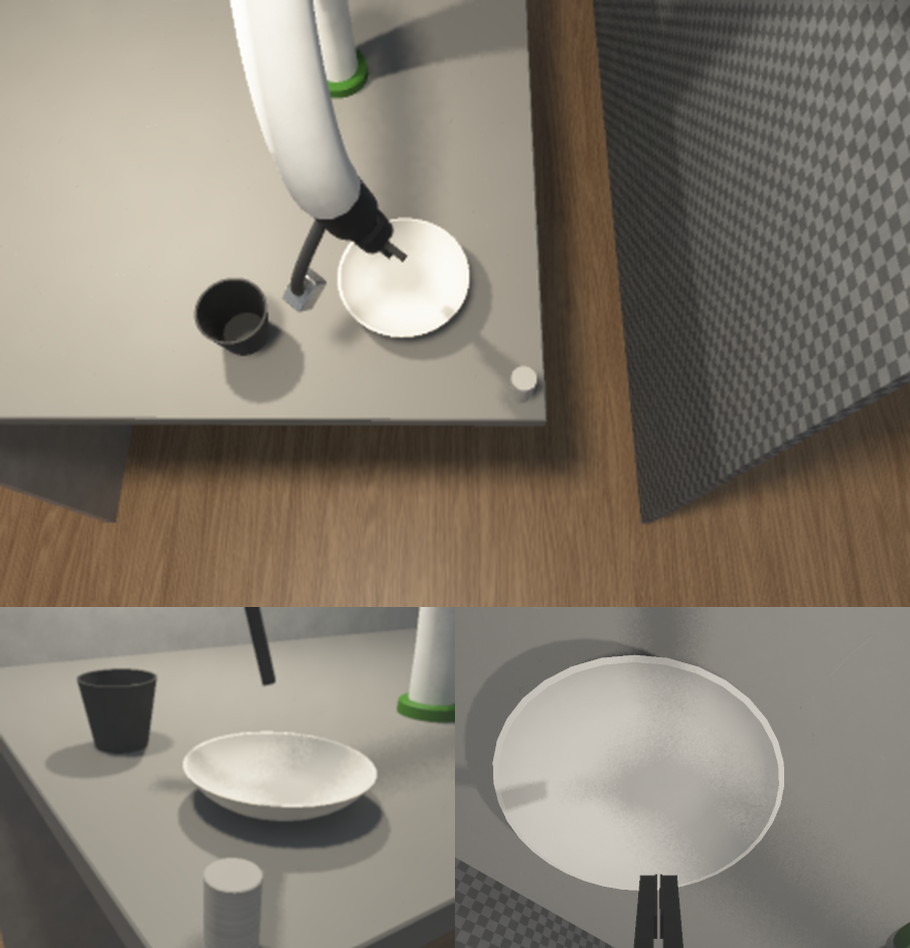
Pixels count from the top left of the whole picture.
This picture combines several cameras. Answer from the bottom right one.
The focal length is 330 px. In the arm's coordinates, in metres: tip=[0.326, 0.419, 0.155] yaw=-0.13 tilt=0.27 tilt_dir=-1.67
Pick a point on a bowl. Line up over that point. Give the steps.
Bowl: at (638, 771)
Spot straight below the gripper: (657, 759)
Offset right in the picture ≈ -0.012 m
Offset up in the picture ≈ -0.010 m
Picture right, in the arm's axes = (cos(yaw), sin(yaw)) = (cos(-0.13), sin(-0.13)) = (0.992, -0.130)
Picture up, in the arm's axes = (-sin(yaw), cos(yaw)) = (0.130, 0.992)
Move = offset right · picture right + offset up · picture up = -0.012 · (0.992, -0.130) + (-0.010) · (0.130, 0.992) = (-0.013, -0.008) m
Target = tip + move = (0.326, 0.419) + (-0.013, -0.008) = (0.313, 0.411) m
Distance to move = √((-0.013)² + (-0.008)²) = 0.015 m
Lined up to begin with (within 0.02 m)? 0.015 < 0.02, so yes
